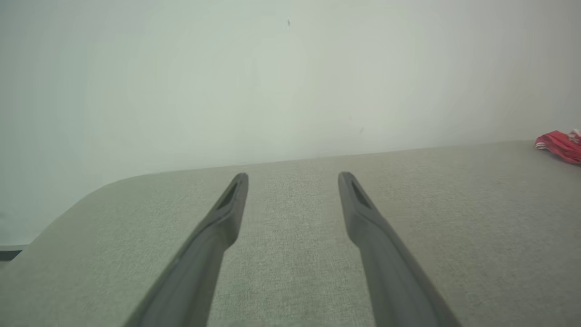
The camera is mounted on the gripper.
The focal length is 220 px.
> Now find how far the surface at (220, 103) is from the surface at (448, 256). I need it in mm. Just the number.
505
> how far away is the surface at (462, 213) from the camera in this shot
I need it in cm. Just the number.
26
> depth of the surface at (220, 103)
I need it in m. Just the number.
0.52
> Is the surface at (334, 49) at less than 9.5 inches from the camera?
no
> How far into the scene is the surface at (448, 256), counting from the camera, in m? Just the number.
0.21
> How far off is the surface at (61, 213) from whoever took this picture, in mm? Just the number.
610
